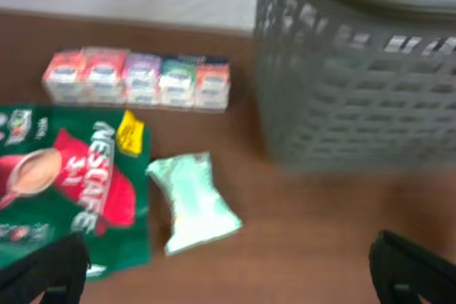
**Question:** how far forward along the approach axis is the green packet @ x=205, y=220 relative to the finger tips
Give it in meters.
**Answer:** 0.183m.

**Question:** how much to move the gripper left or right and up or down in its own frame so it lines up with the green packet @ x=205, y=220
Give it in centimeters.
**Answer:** You'd move 3.3cm left and 14.6cm down.

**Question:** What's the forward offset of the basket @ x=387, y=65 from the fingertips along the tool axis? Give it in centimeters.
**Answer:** The basket @ x=387, y=65 is 16.2cm ahead.

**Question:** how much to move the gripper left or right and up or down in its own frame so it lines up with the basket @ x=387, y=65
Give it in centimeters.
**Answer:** It's 12.3cm right and 3.1cm up in the gripper's frame.

